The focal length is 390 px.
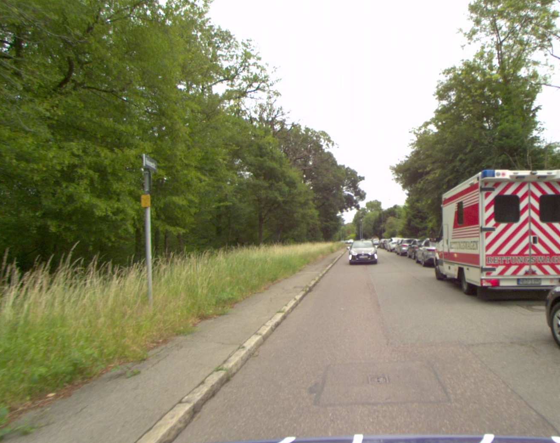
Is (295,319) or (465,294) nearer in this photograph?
(295,319)

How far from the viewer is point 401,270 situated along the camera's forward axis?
17.9 meters

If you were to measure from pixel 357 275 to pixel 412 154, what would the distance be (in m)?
13.3

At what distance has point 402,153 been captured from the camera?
81.5ft

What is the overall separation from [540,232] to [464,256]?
5.74ft

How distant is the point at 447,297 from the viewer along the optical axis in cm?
970

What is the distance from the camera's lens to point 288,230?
39485 mm

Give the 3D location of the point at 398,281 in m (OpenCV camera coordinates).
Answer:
(4.52, 2.24, 13.86)

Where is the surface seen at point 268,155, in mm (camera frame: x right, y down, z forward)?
(-484, -4617, 28104)

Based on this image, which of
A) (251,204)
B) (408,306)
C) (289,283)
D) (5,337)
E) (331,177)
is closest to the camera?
(5,337)

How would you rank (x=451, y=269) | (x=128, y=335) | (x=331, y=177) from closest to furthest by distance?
(x=128, y=335) < (x=451, y=269) < (x=331, y=177)

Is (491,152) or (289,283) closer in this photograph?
(289,283)

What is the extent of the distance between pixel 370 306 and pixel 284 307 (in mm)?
2095

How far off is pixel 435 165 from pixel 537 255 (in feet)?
56.1

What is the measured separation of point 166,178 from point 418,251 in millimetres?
13818

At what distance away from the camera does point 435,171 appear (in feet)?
76.7

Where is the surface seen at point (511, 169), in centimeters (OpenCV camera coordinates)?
(1114, -254, 1685)

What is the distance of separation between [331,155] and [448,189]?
159ft

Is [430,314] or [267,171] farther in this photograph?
[267,171]

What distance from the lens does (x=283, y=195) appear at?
2741 cm

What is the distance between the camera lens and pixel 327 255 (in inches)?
1356

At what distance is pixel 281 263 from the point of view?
16701mm

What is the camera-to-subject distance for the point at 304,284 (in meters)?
13.5
